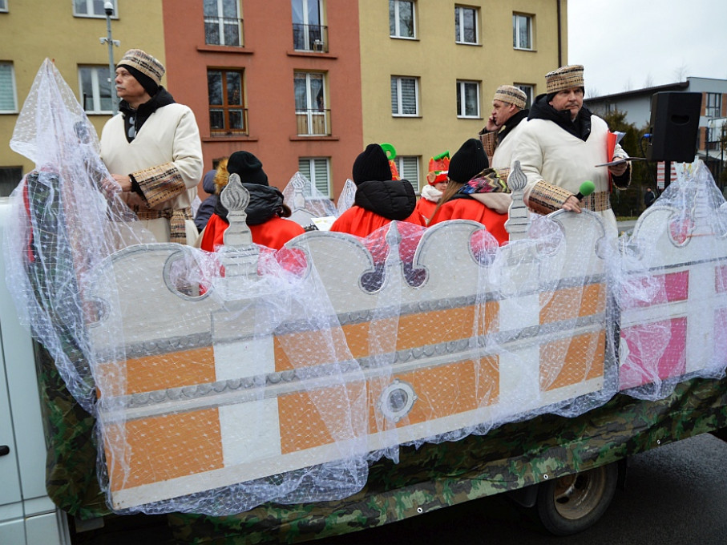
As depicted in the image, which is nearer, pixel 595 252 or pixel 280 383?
pixel 280 383

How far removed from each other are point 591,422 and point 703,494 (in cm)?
138

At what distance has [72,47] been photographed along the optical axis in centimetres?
1461

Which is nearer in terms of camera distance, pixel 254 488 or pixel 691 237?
pixel 254 488

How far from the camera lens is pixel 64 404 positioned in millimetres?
1893

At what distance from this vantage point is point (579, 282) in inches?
110

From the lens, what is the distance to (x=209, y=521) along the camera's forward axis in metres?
2.11

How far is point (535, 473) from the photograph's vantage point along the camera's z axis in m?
2.75

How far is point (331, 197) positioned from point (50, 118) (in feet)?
53.8

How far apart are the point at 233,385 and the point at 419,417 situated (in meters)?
0.80

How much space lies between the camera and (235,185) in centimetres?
207

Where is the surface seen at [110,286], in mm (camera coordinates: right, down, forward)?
(-826, 46, 1916)

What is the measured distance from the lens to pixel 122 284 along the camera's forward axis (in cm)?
193

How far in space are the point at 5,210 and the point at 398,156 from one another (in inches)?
696

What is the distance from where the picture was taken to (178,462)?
2031 mm

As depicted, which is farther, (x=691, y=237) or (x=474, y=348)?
(x=691, y=237)

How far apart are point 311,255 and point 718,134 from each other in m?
39.1

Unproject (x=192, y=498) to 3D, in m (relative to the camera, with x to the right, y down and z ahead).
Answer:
(-0.60, 0.79, 2.07)

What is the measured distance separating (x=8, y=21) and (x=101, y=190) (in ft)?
49.4

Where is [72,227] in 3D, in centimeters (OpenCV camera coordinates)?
(-99, -15, 199)

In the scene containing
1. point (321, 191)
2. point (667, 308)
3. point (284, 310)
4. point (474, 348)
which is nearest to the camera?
point (284, 310)

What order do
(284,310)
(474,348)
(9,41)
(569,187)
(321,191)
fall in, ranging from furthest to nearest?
(321,191) > (9,41) > (569,187) > (474,348) > (284,310)

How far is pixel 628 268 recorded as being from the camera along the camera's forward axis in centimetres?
290
